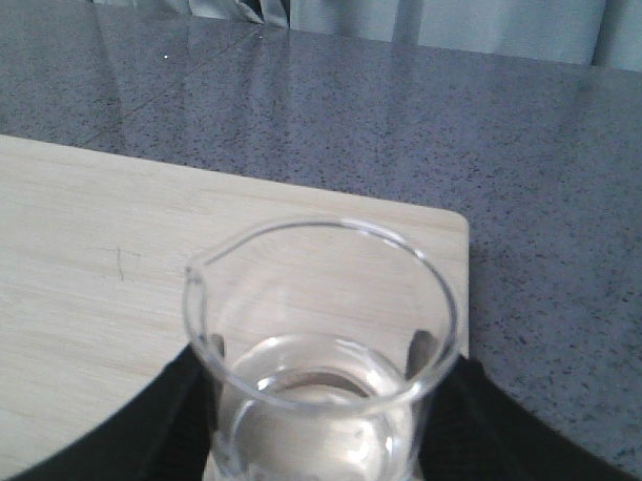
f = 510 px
What distance is point x=480, y=9 from the camera at in centimetres?
about 48.7 cm
Need the farther of point x=154, y=103 and point x=409, y=12 from the camera.
point x=409, y=12
What's the additional depth of point x=521, y=107 compared with point x=18, y=425 in centimetres?
about 25.0 cm
How far is point x=467, y=59 from where the picture was taken in centimetres?
about 47.5 cm
So how far away from us is point x=2, y=289 in this picture in centimetres?
about 17.3 cm
Point x=480, y=9 to point x=409, y=12, how far in centimetres?
about 7.0 cm
